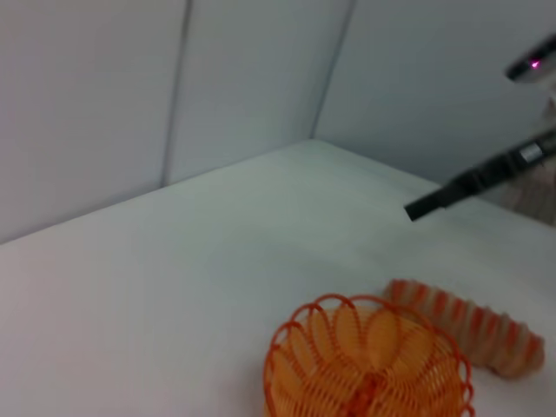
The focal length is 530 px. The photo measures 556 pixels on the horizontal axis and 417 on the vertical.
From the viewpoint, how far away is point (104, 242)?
1.603 feet

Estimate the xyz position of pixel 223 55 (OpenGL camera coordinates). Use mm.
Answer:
(-54, 175, -597)

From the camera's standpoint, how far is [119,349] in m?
0.373

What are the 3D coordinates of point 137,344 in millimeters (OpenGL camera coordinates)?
(-96, -96, -381)

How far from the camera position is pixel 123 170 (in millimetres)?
547

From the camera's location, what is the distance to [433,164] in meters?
0.852

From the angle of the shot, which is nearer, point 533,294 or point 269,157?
point 533,294

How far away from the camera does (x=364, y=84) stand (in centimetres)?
84.8

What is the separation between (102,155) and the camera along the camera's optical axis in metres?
0.513

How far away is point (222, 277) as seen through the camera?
1.565 ft

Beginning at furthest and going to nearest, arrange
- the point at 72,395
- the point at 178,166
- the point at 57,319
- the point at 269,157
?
the point at 269,157
the point at 178,166
the point at 57,319
the point at 72,395

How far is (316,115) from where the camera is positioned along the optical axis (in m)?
0.885

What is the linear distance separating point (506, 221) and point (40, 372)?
0.628 m

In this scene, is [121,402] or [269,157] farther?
[269,157]

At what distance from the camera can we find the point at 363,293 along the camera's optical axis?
19.70 inches

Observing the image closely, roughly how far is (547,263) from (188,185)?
1.450 ft

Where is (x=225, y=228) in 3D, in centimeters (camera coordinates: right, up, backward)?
(-5.0, -1.8, -56.0)

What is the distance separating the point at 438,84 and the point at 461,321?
0.479 meters

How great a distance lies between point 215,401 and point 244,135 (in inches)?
17.03

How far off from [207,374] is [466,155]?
612 millimetres

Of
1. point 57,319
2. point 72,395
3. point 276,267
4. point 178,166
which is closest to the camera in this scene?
point 72,395

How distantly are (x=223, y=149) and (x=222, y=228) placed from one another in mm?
164
